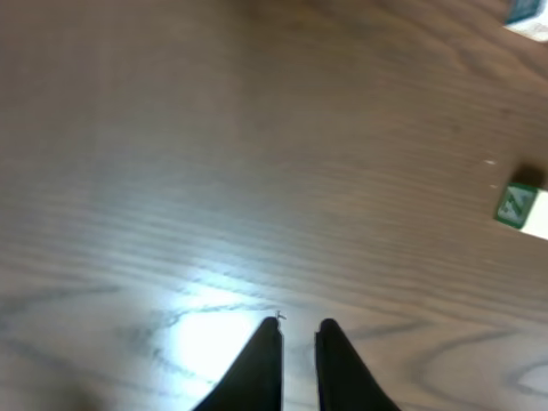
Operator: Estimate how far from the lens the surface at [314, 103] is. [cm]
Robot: 22.6 cm
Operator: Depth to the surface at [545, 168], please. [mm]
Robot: 257 mm
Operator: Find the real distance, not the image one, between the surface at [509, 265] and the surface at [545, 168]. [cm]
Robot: 7.7 cm
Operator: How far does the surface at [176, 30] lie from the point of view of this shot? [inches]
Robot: 8.2 in
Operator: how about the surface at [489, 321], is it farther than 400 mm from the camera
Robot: No
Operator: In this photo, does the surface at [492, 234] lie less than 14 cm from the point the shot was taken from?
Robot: No
